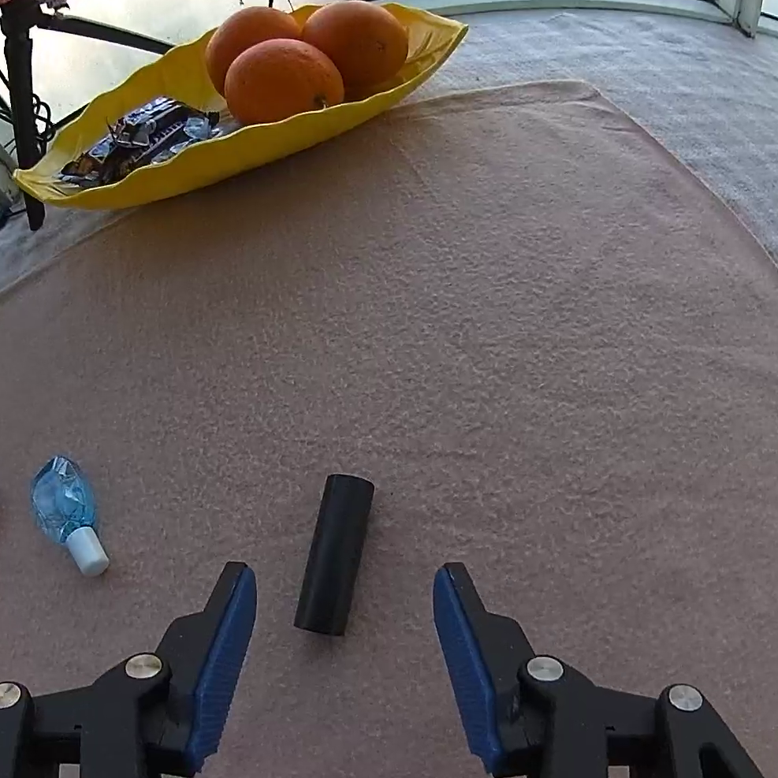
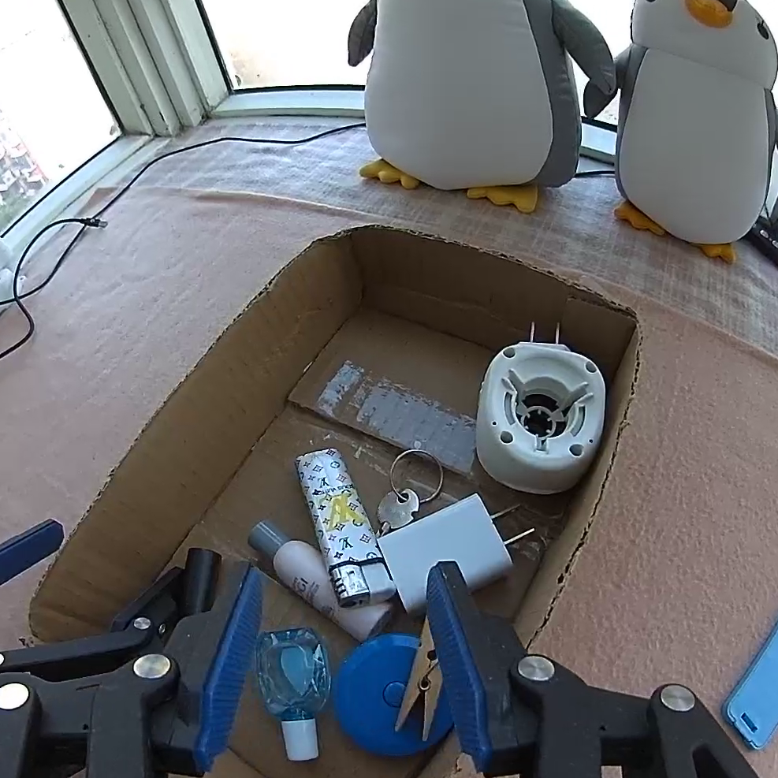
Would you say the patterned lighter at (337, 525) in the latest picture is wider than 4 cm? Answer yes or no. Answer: no
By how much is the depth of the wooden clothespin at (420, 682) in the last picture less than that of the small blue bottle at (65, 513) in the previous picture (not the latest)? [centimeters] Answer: 2.4 cm
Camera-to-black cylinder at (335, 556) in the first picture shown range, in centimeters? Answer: 15.1 cm
